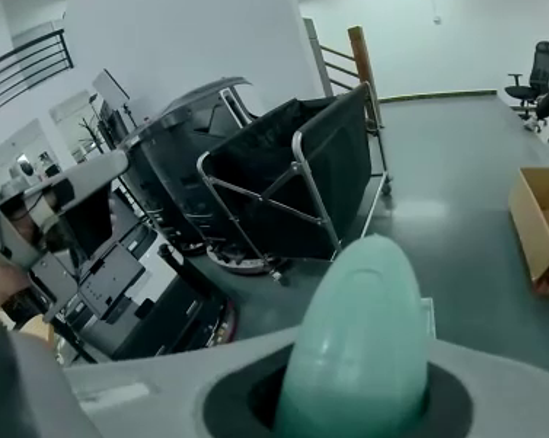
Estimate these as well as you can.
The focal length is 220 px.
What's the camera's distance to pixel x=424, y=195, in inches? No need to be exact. 49
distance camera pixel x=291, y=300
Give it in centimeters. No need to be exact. 116
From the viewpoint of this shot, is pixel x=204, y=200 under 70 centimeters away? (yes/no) No
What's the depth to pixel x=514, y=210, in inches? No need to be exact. 27
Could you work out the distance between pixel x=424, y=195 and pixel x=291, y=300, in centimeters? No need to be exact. 109
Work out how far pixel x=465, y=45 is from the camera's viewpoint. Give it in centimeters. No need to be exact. 189
